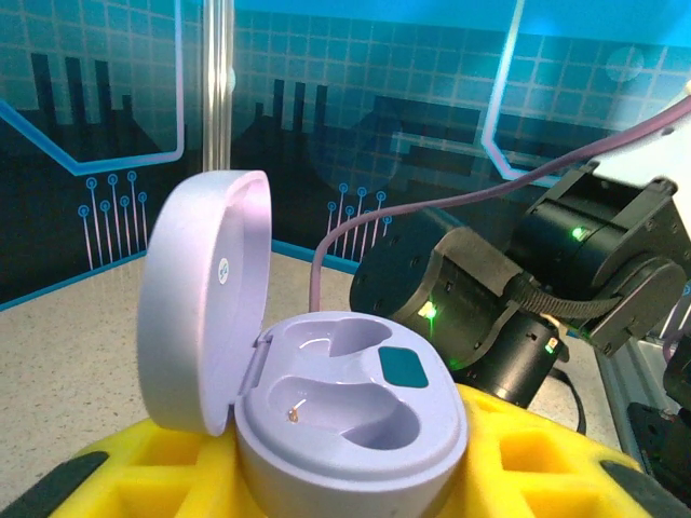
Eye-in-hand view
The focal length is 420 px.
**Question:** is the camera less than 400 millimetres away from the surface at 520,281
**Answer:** yes

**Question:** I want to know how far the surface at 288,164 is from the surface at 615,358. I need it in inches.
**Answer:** 24.4

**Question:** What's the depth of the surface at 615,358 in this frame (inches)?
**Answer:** 22.7

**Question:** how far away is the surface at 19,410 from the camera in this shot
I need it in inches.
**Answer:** 14.8

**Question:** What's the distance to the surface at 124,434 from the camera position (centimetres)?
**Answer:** 6.7

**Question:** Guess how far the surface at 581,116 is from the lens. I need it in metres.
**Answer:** 0.599

